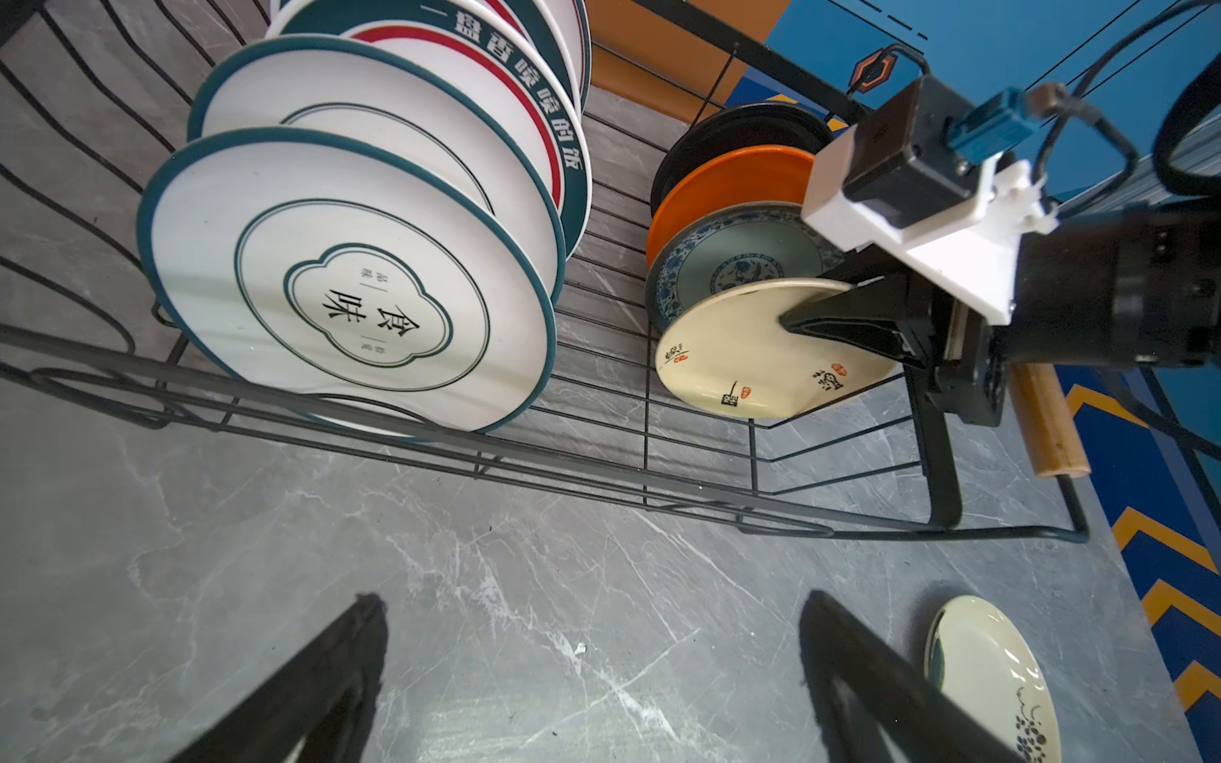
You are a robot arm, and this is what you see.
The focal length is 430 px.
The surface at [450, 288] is 11.3 centimetres above the table.
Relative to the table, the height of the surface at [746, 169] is 12.9 centimetres.
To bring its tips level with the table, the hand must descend 20.2 centimetres.
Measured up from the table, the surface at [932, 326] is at 19.9 centimetres.
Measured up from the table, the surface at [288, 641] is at 0.0 centimetres.
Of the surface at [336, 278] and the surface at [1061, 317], the surface at [1061, 317] is higher.
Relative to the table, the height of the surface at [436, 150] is 13.9 centimetres.
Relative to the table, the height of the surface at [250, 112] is 13.3 centimetres.
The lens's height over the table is 30.2 centimetres.
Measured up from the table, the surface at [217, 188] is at 13.5 centimetres.
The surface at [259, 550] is 0.0 centimetres above the table.
